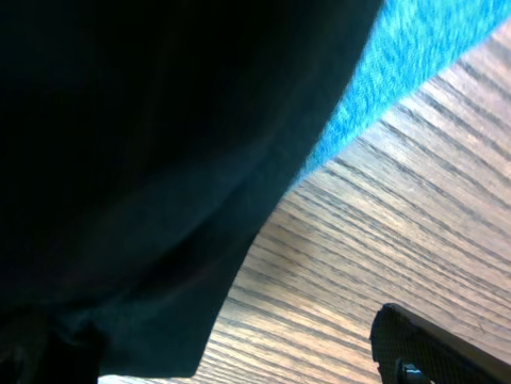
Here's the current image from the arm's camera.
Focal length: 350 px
finger alignment to the black fabric located at [96, 128] (inches; count right and up as positive):
-1, +2
forward fingertip travel left to the black fabric located at [96, 128] (inches):
1
